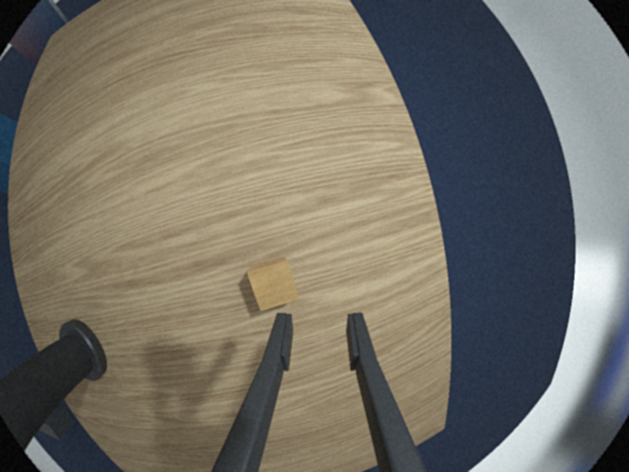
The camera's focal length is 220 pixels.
Q1. how far away is the cube at x=272, y=283 from the camera in this shot
A1. 18.8 centimeters.

Q2. how far away is point x=379, y=47 from the camera in this shot
A2. 105.9 centimeters.

Q3. how far away is point x=382, y=137 from the camera in this shot
A3. 24.9 centimeters.

